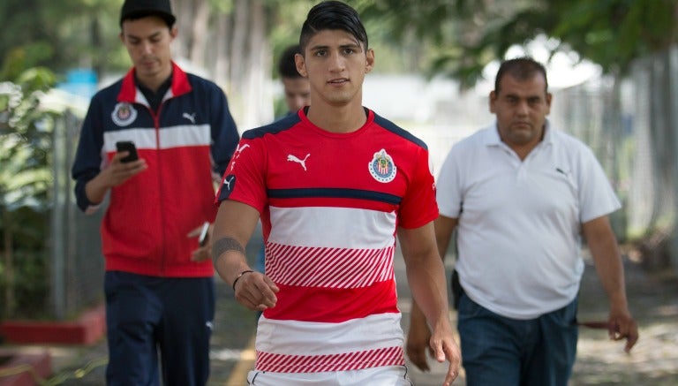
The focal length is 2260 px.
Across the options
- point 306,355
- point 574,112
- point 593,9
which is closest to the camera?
point 306,355

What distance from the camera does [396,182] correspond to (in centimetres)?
766

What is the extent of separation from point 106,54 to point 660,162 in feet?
163

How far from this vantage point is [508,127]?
426 inches

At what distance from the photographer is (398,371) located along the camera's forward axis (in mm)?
7680

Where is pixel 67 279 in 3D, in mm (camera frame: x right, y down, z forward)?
(-2396, 764, 19940)

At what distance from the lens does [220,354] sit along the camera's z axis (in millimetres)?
18548

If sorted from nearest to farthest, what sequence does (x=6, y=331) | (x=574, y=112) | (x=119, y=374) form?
(x=119, y=374) → (x=6, y=331) → (x=574, y=112)

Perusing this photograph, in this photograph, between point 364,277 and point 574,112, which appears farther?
point 574,112

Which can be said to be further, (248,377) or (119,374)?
(119,374)

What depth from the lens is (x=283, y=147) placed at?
7.55 meters

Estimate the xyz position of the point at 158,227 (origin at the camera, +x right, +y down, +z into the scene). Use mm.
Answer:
(-872, 166, 10918)

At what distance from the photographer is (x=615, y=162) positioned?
35028mm

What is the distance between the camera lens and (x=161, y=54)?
11.3 m

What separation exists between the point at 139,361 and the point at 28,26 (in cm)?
6303

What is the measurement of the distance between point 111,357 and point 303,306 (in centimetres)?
338

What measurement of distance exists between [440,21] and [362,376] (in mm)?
15602

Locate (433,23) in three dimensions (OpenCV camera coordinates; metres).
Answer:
(0.95, -1.72, 22.91)

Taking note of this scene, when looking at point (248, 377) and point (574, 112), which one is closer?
point (248, 377)

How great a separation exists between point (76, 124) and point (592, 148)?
675 inches

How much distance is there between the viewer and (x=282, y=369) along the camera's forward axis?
24.7ft

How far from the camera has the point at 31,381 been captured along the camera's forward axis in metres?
15.3

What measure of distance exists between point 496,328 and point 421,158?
2851 millimetres
